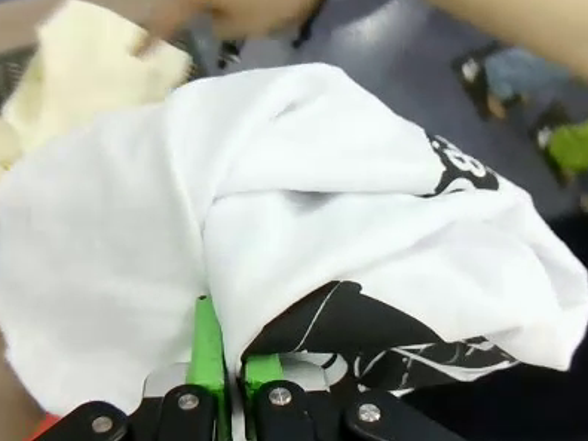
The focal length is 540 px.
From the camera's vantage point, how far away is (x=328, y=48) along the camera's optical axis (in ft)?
6.119

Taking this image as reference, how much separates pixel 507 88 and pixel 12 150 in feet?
6.397

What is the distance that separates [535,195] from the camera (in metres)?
2.119

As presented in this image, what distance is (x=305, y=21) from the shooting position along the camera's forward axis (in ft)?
5.577

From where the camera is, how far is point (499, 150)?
2088mm

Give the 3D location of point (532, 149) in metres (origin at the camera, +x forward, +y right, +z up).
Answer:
(2.178, 1.032, 0.297)

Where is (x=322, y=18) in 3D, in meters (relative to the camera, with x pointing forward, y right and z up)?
(1.890, 0.112, 0.736)

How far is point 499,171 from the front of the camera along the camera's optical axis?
206.0 centimetres

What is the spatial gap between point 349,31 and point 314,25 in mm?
147

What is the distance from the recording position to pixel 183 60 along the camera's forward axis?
527mm

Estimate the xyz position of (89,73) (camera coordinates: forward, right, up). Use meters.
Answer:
(0.461, -0.186, 0.134)

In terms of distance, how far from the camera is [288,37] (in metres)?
1.807

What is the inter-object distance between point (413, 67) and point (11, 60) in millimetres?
1754

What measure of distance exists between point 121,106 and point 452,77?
6.102 feet

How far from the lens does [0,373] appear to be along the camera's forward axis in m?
0.509

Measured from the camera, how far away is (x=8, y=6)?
59.6 cm
